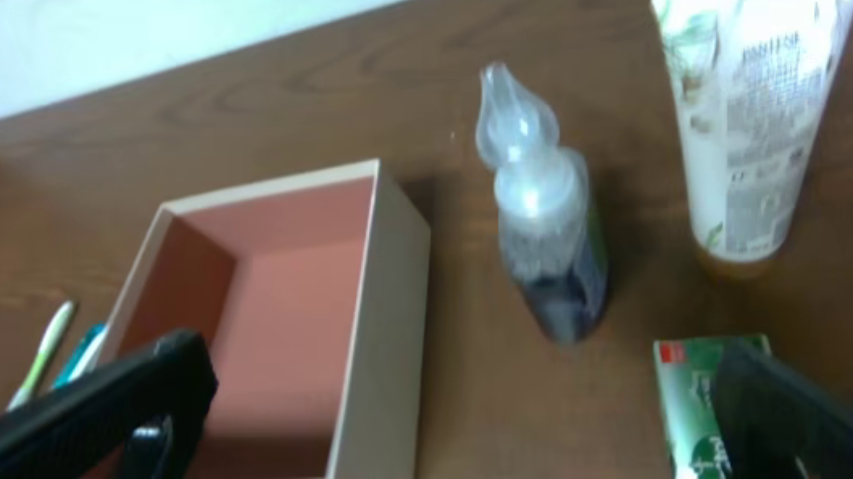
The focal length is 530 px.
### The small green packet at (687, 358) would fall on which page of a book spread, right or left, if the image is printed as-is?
Right.

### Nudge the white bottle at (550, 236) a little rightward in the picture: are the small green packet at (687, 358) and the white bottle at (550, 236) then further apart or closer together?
Closer together.

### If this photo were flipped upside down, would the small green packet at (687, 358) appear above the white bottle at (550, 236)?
Yes.

